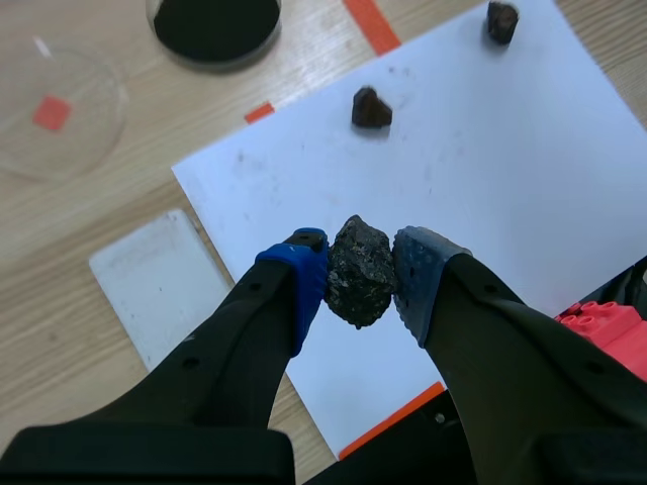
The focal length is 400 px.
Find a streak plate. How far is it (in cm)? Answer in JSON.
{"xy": [163, 286], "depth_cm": 22.6}
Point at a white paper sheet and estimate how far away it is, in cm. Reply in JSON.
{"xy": [485, 172], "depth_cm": 26.2}
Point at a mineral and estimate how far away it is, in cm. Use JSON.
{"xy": [359, 265], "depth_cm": 12.8}
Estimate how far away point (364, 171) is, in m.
0.256
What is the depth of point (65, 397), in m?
0.224
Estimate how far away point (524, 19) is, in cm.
28.1
